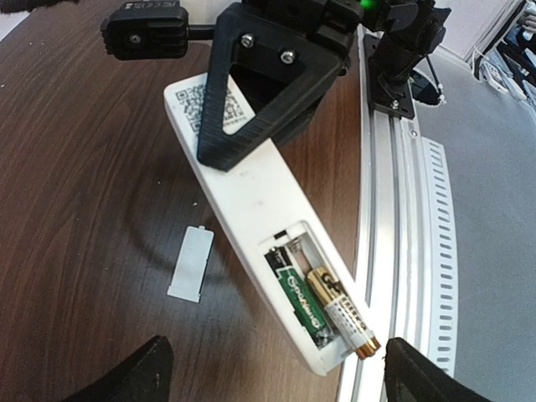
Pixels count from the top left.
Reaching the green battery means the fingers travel 1.3 cm right, 0.5 cm up and 1.7 cm forward.
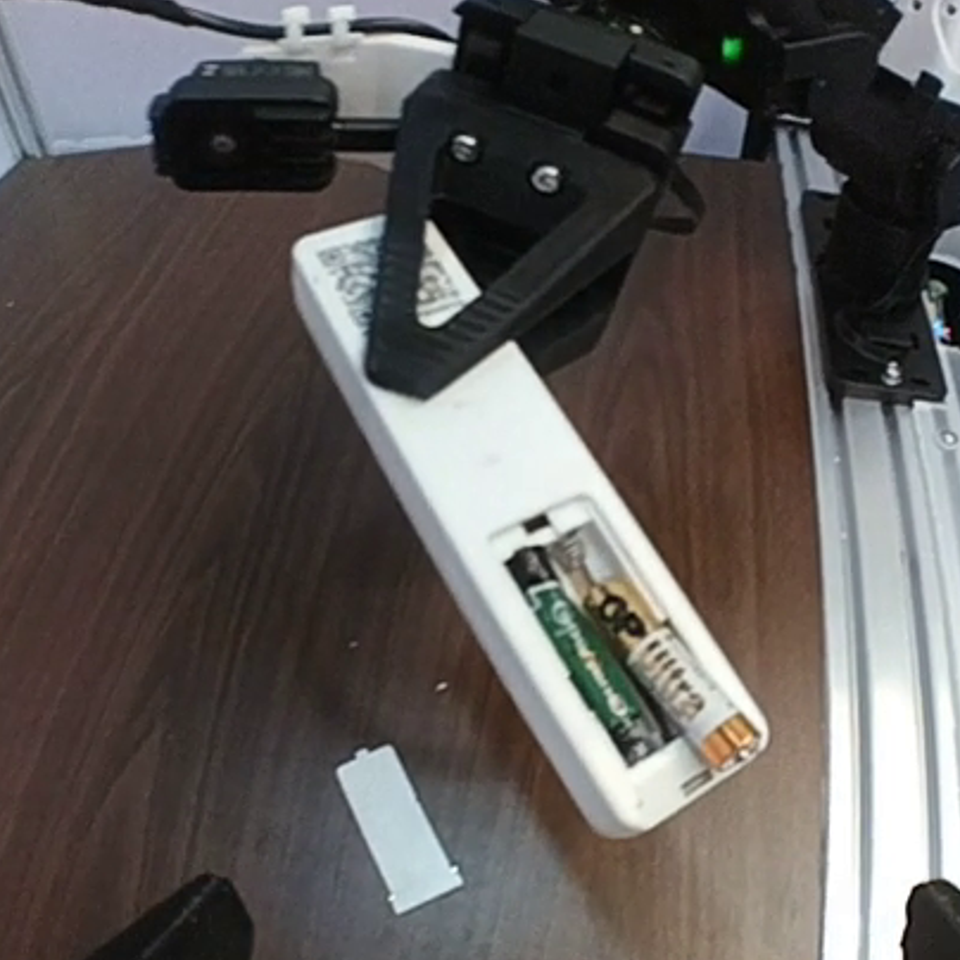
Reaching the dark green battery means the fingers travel 0.5 cm right, 0.2 cm up and 5.6 cm forward.
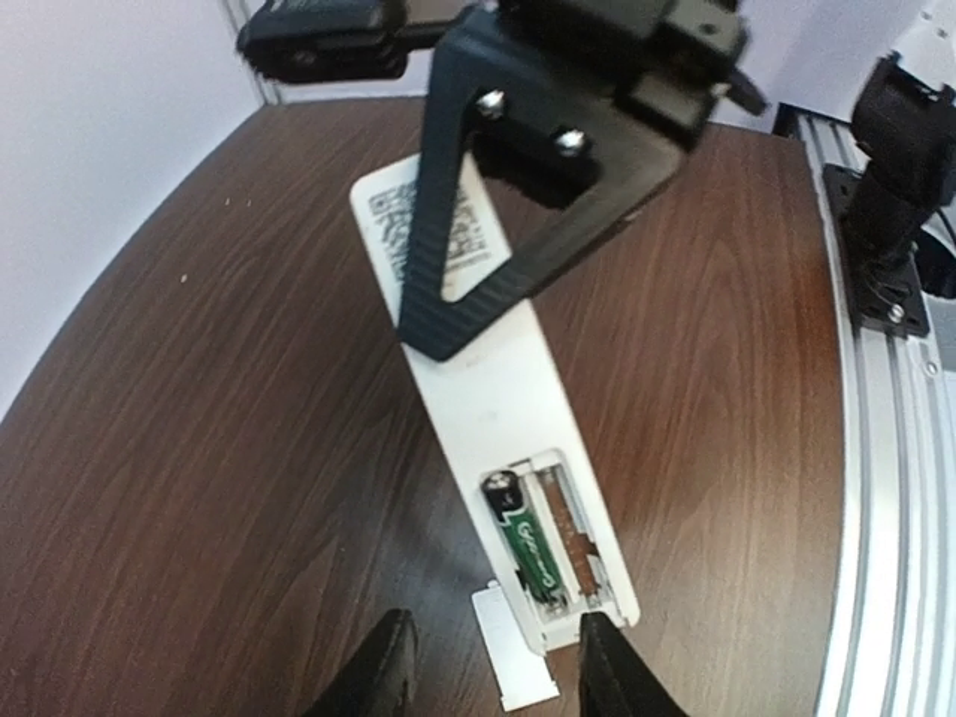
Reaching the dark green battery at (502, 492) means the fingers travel 0.1 cm right, 0.8 cm up and 3.8 cm forward.
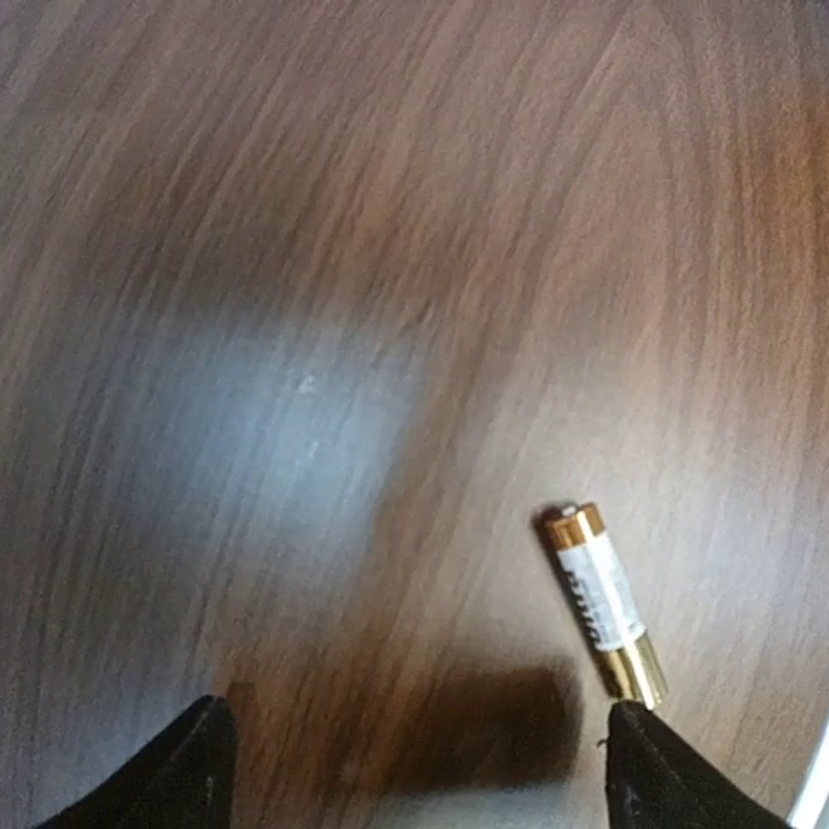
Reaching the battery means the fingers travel 3.3 cm right, 1.9 cm up and 2.1 cm forward.
